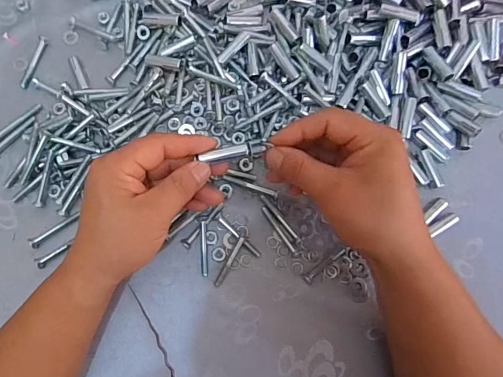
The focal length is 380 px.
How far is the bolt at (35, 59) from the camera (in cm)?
38.9
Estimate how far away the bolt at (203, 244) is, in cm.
35.6
